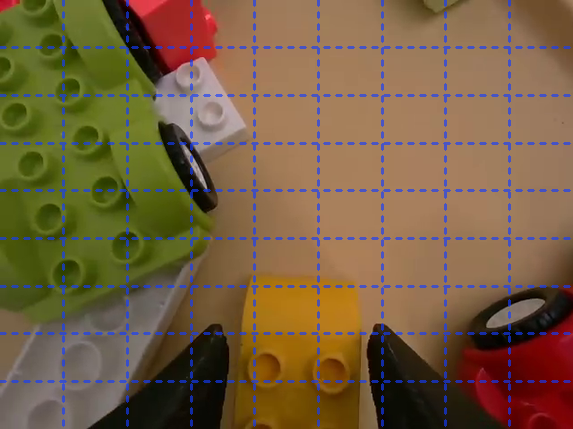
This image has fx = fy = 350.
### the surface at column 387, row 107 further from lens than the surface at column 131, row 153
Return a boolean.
true

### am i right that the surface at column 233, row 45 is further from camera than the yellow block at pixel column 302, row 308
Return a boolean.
true

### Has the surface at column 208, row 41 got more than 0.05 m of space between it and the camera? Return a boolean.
true

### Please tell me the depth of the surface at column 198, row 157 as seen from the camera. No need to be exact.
0.11 m

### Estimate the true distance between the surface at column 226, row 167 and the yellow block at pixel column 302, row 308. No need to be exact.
0.06 m

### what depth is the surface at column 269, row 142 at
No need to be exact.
0.12 m

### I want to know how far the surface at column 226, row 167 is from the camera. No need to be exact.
0.12 m

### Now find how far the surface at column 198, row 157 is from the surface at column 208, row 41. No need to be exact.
0.05 m

